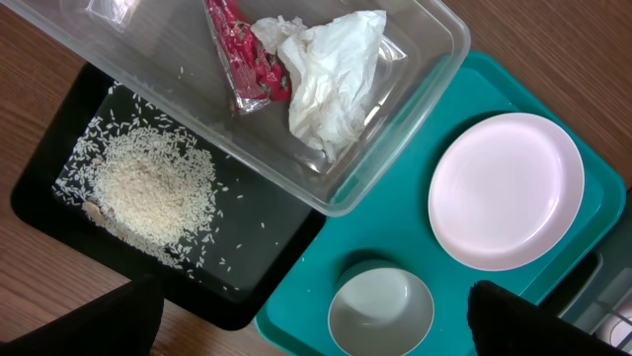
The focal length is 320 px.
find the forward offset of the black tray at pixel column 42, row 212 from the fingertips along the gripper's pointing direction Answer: ~8.7 in.
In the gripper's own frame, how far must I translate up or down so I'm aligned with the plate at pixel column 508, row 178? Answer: Down: 3.7 in.
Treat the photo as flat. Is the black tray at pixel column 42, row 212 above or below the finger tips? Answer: Above.
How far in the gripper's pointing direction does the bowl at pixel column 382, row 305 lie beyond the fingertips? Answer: ~8.8 in.
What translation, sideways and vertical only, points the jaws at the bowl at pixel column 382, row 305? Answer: Right: 3.3 in and down: 9.9 in.
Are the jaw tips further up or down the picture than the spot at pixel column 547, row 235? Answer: Down.
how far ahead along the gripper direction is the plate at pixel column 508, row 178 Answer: ~10.7 in.
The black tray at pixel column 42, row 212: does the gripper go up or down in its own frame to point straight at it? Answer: Down.
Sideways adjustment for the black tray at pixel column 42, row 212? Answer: Left: 11.7 in.
